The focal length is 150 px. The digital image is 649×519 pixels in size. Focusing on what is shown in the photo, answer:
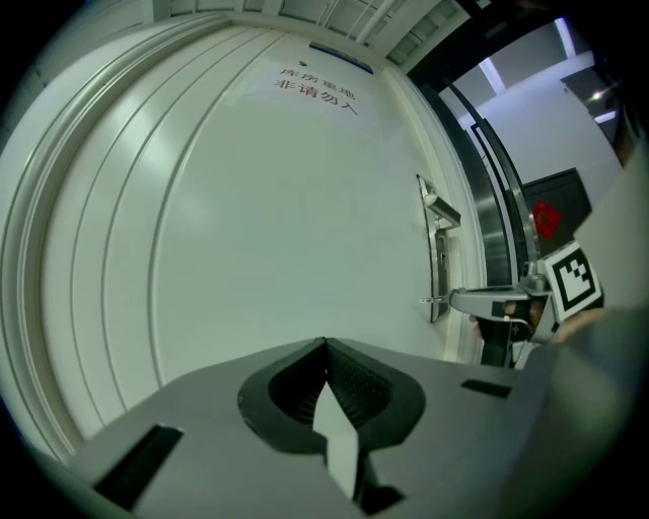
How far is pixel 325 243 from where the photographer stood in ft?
0.63

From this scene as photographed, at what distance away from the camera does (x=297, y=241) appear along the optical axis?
177 millimetres

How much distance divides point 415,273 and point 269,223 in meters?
0.25

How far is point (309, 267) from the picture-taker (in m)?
0.18

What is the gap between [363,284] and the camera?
0.21 metres

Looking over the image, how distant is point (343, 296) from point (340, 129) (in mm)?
296

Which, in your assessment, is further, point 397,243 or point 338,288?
point 397,243

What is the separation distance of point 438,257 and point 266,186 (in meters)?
0.34

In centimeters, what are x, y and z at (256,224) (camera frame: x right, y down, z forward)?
(-7.9, -4.0, 16.0)

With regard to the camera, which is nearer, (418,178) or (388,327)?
(388,327)

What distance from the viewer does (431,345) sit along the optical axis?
10.21 inches

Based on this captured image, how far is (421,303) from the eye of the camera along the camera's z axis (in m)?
0.26

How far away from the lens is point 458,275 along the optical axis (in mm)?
301

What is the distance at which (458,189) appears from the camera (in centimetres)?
33.5

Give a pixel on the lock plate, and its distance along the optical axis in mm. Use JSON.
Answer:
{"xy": [435, 268], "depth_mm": 279}

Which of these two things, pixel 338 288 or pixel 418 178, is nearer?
pixel 338 288

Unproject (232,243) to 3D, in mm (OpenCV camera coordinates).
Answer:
(-100, -18, 148)

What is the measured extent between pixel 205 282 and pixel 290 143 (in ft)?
0.71
